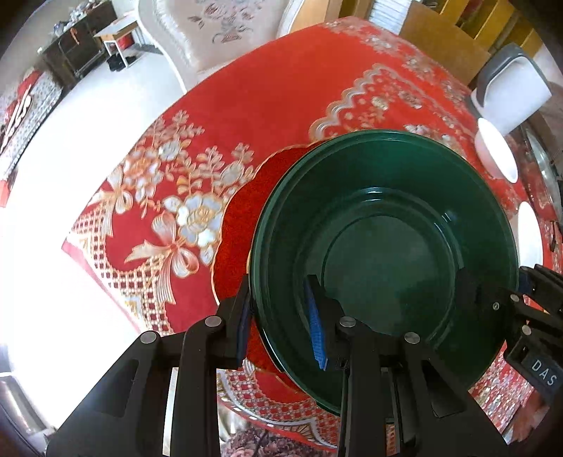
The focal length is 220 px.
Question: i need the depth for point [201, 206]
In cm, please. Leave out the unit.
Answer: 19.4

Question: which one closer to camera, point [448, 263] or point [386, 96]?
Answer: point [448, 263]

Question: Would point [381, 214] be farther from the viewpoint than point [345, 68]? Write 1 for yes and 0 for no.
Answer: 0

